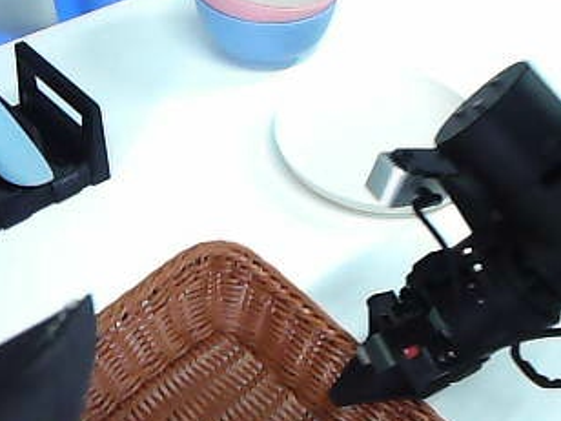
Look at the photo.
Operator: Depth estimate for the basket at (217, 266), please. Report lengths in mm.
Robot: The z-distance from the camera to the basket at (217, 266) is 566 millimeters.
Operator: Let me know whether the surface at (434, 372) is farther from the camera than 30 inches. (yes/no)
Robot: No.
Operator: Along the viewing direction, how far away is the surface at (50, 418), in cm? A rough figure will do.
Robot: From where the picture was taken, the surface at (50, 418) is about 12 centimeters away.
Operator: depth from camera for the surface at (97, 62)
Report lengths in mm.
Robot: From the viewpoint of this photo, the surface at (97, 62) is 842 millimeters away.
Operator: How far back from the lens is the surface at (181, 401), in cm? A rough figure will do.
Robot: The range from the camera to the surface at (181, 401) is 56 centimeters.
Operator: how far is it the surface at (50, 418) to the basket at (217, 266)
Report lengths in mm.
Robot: The straight-line distance between the surface at (50, 418) and the basket at (217, 266) is 448 millimeters.
